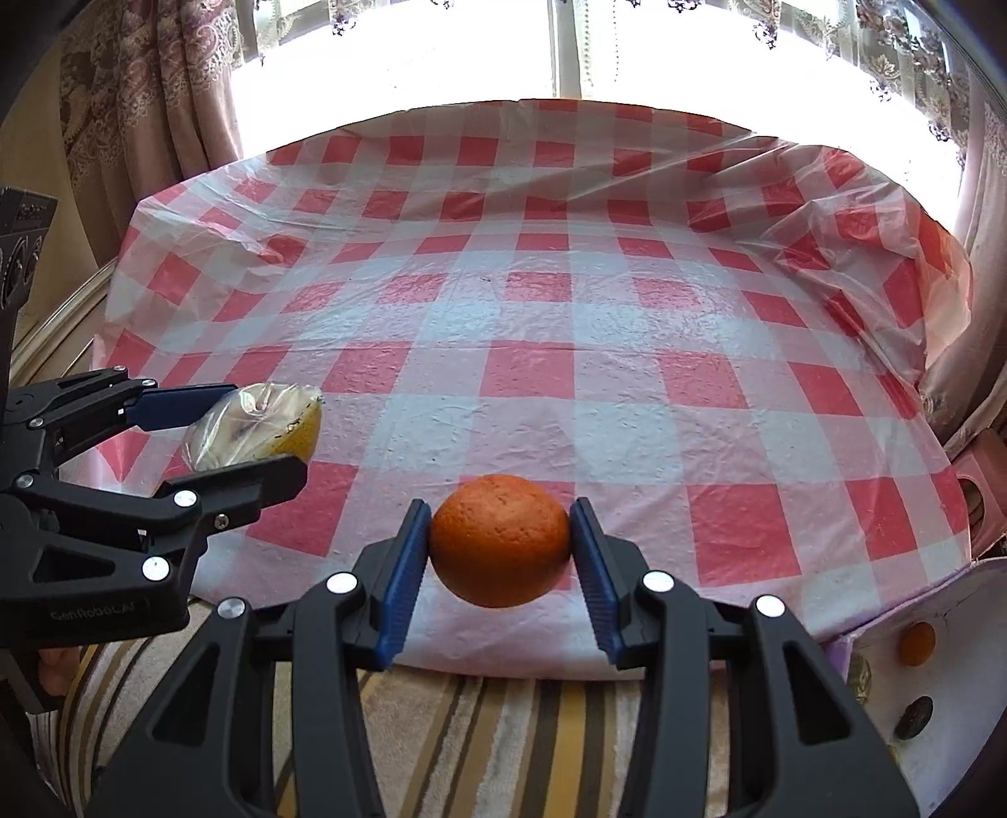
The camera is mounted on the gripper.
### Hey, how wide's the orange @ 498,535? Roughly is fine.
4 centimetres.

